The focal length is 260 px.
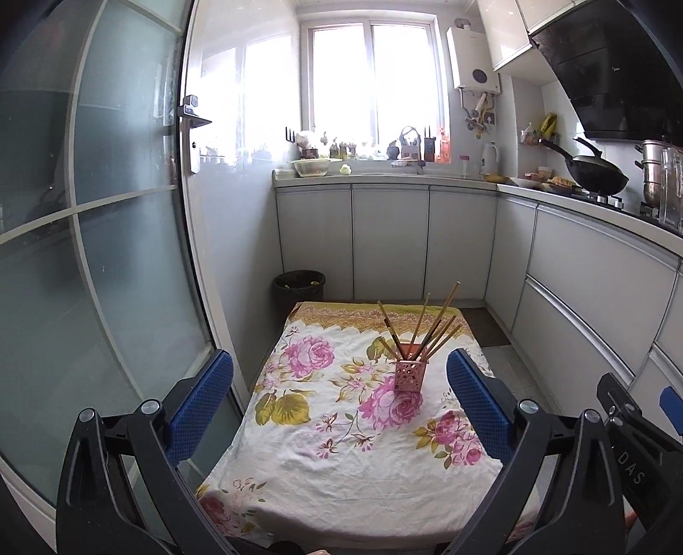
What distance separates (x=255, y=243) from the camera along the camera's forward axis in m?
1.098

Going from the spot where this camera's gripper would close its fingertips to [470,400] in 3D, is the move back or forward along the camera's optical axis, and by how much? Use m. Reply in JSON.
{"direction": "back", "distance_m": 0.044}

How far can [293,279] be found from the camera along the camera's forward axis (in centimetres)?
140.4

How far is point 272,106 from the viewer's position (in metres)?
1.161

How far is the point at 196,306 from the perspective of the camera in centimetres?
52.2

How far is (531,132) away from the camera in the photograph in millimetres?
1128

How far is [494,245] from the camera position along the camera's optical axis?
130.7 cm

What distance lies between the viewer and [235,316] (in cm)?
92.1

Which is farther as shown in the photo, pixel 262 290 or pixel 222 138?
pixel 262 290

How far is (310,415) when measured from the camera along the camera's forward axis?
0.525 m

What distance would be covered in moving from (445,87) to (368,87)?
58.3 centimetres

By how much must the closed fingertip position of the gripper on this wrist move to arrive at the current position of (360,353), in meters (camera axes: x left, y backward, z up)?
(-0.053, -0.602, -0.177)

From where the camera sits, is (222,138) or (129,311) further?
(222,138)

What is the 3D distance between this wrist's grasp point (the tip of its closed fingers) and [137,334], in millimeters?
390

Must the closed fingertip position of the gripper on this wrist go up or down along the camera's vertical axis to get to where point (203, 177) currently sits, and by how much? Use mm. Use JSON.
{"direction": "up", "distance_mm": 341}

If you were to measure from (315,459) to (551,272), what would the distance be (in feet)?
3.317

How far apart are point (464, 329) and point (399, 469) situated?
54.5cm

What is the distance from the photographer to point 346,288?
4.920 feet

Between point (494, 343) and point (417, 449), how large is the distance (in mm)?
998

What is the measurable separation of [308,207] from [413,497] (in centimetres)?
129.7

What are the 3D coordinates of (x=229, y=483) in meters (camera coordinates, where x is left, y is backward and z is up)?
(0.205, -0.340, -0.373)

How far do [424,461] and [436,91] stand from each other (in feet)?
7.178

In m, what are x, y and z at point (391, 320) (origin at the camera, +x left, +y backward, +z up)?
(-0.170, -0.875, -0.139)

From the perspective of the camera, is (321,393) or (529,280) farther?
(529,280)

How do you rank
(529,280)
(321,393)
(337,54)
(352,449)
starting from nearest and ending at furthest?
(352,449), (321,393), (529,280), (337,54)

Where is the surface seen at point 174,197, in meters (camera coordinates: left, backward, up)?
(0.332, -0.429, 0.162)

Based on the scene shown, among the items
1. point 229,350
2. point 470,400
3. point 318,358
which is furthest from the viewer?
point 318,358
